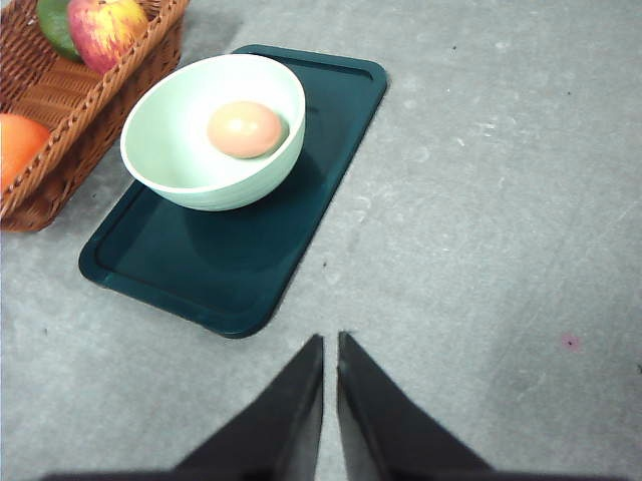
Which is the smaller physical object here, the egg or the bowl located at (168, 152)?
Options: the bowl | the egg
the egg

To bring the green lime-like fruit located at (54, 24) to the egg, should the robot move it toward the left or the right side of the image?
Options: left | right
right

Seen from the wrist camera, is moving the bowl located at (168, 152) toward the green lime-like fruit located at (54, 24) a move to the right or to the left?
Options: right | left
left

To bring the tray located at (217, 270) over to the egg, does the robot need to move it down or up in the image?
Options: down | up
up

Starting at the tray located at (217, 270) in the picture, would you move down or up to reach the bowl located at (168, 152)?
Options: down | up
up

In screen terms, is the tray located at (217, 270) up or down from the green lime-like fruit located at (54, 24)?
Options: up | down
down

The green lime-like fruit located at (54, 24) is the target. Which way does the tray located at (217, 270) have to move in the image to reach it, right or left?
Options: left | right
left

